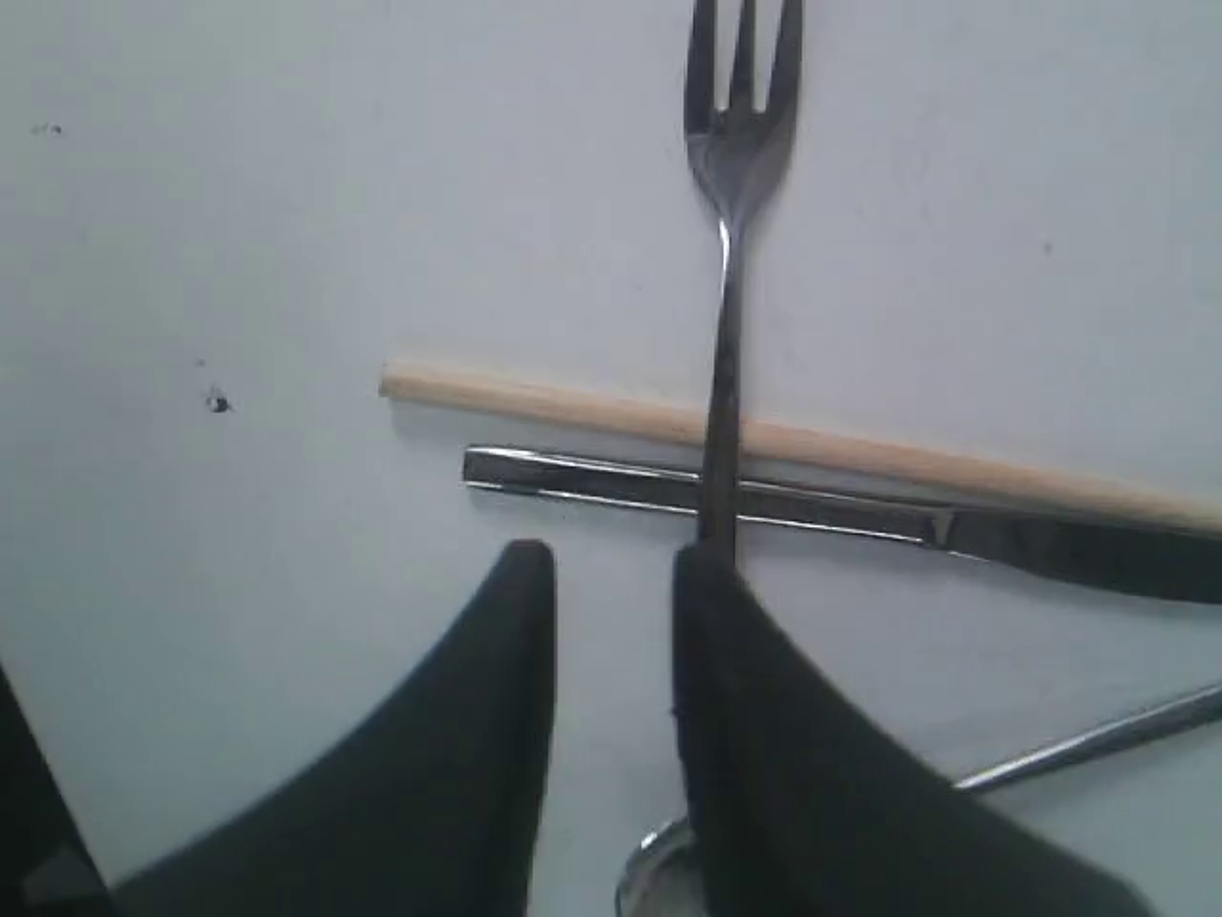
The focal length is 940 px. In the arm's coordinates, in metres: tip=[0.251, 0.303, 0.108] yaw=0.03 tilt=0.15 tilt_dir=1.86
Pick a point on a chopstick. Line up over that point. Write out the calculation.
Chopstick: at (823, 447)
Spot straight below the gripper: (616, 471)
Offset right in the image ≈ 0.049 m
Offset up in the image ≈ 0.008 m
Image right, in the arm's axes = (cos(yaw), sin(yaw)) = (cos(0.03), sin(0.03)) = (1.000, 0.030)
Image up, in the arm's axes = (-sin(yaw), cos(yaw)) = (-0.030, 1.000)
Move = offset right · image right + offset up · image up = 0.049 · (1.000, 0.030) + 0.008 · (-0.030, 1.000) = (0.049, 0.009) m
Goal = tip + move = (0.251, 0.303) + (0.049, 0.009) = (0.300, 0.312) m
Length of the move = √(0.049² + 0.009²) = 0.050 m
Lined up already (within 0.02 m)? 0.050 ≥ 0.02, so no
